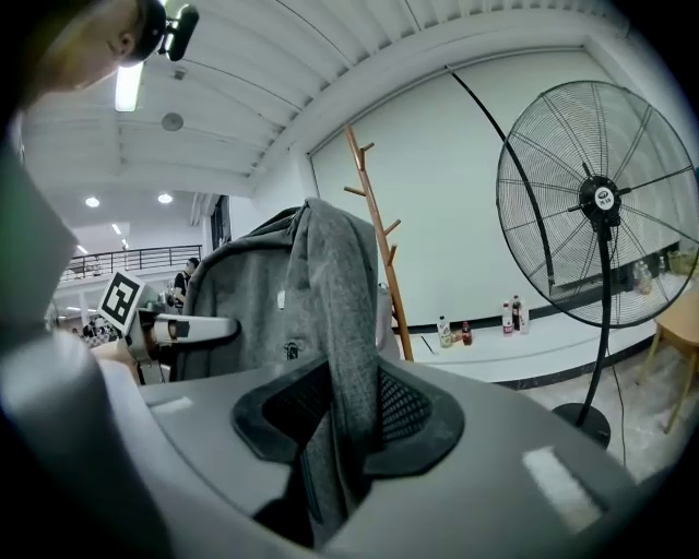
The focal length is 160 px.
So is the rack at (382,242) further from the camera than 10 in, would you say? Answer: yep
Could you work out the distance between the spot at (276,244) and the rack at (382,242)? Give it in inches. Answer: 18.6 in
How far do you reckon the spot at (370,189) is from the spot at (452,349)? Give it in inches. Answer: 42.1 in
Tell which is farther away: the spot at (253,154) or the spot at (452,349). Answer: the spot at (253,154)
